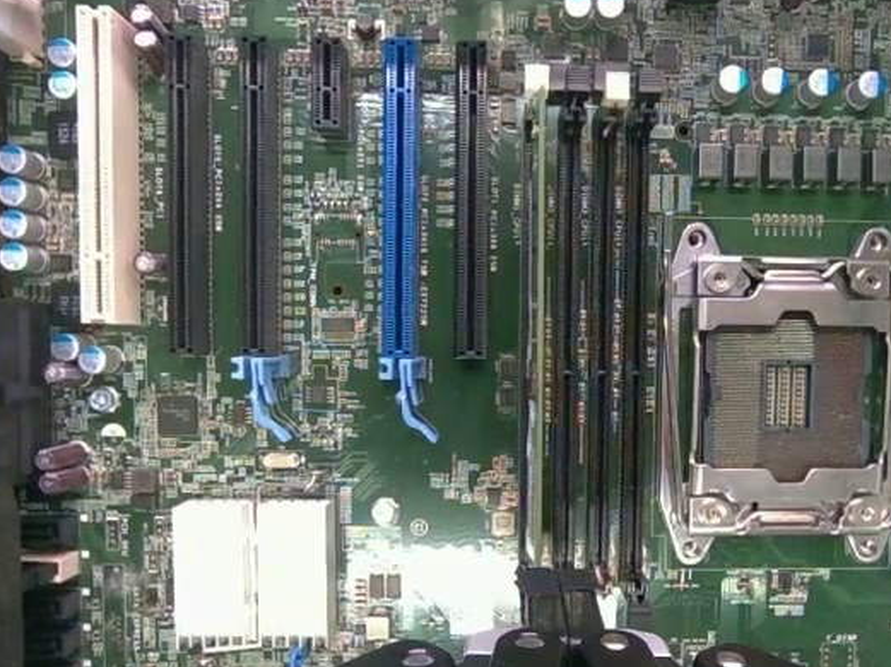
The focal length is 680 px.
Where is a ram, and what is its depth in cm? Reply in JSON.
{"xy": [532, 303], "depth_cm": 20.0}
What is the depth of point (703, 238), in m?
0.20
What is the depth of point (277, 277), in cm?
19.8
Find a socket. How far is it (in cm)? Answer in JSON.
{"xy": [789, 390], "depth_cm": 20.2}
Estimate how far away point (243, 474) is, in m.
0.20
